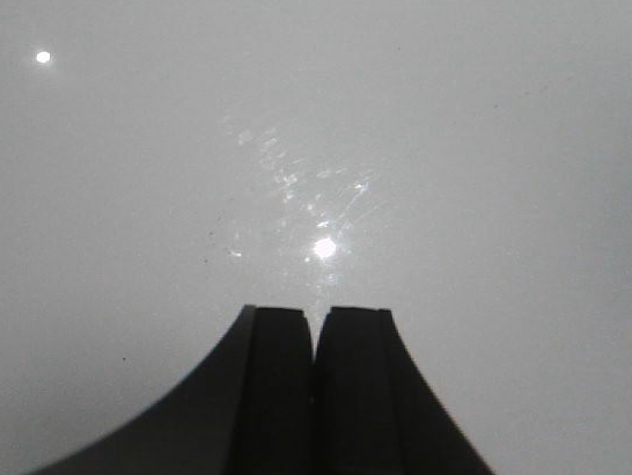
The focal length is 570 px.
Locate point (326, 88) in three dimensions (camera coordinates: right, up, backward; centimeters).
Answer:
(0.8, 11.5, -43.4)

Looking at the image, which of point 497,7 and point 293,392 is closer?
point 293,392

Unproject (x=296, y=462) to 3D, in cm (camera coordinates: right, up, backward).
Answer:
(-0.2, -2.9, -7.4)

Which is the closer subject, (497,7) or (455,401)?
(455,401)

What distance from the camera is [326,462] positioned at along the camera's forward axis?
76 millimetres

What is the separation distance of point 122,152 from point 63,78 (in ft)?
0.362

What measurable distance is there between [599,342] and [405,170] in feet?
0.512

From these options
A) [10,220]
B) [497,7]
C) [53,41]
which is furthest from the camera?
[53,41]

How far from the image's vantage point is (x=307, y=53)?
1.500 feet

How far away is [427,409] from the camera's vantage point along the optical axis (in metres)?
0.085

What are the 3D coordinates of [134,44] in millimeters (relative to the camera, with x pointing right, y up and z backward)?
(-157, 167, -491)

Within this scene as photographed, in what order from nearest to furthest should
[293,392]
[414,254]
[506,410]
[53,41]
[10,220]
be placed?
1. [293,392]
2. [506,410]
3. [414,254]
4. [10,220]
5. [53,41]

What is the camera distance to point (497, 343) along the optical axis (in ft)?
1.038

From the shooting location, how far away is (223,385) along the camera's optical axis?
0.086 m

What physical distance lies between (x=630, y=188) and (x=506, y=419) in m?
0.170

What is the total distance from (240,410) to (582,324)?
284 mm

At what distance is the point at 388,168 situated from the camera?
0.388 metres

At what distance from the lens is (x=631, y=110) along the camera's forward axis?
38.7cm

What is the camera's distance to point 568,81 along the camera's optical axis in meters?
0.408

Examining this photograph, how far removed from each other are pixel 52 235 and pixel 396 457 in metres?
0.373

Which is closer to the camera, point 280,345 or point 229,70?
point 280,345

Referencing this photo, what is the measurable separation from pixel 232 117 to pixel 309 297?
165 millimetres

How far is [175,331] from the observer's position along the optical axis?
34.4 centimetres
